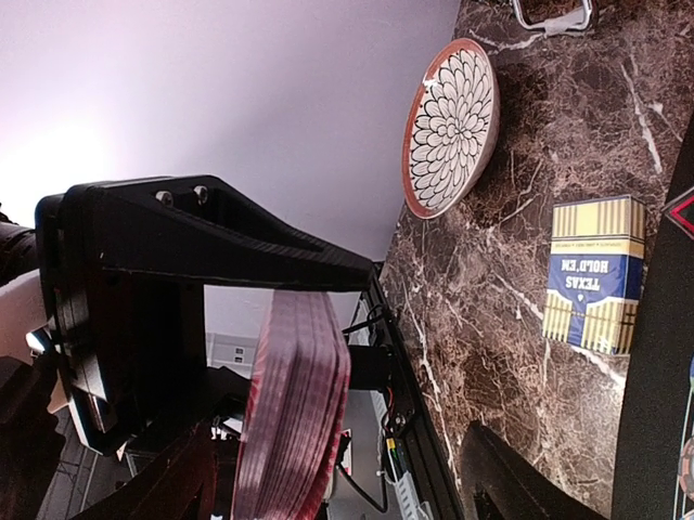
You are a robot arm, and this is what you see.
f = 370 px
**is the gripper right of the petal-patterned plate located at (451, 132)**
No.

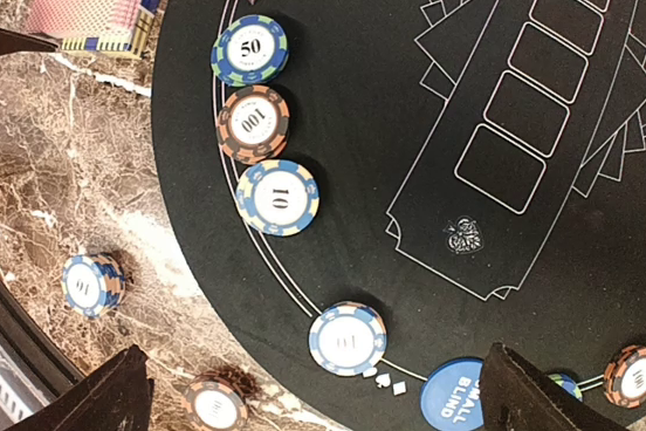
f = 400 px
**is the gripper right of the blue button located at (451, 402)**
No.

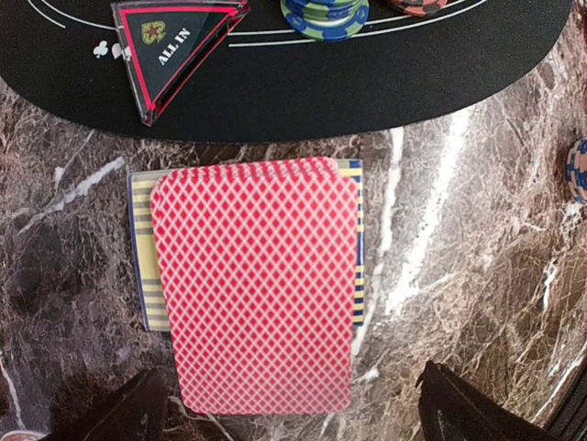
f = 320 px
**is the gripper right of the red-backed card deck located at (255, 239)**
Yes.

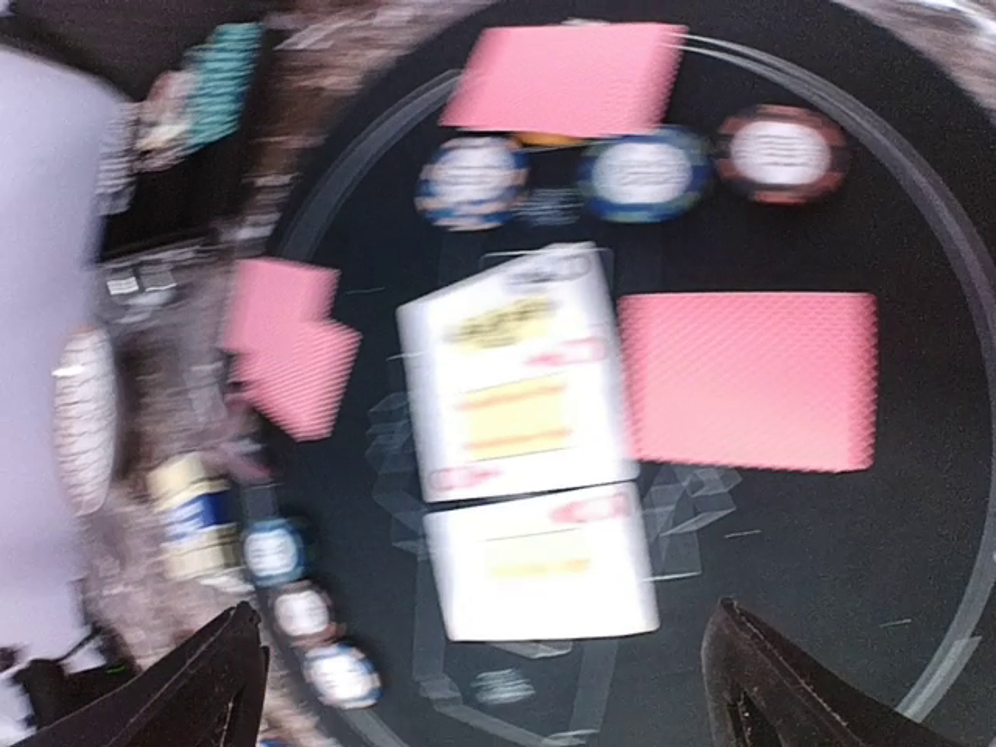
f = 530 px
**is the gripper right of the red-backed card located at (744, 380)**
No.

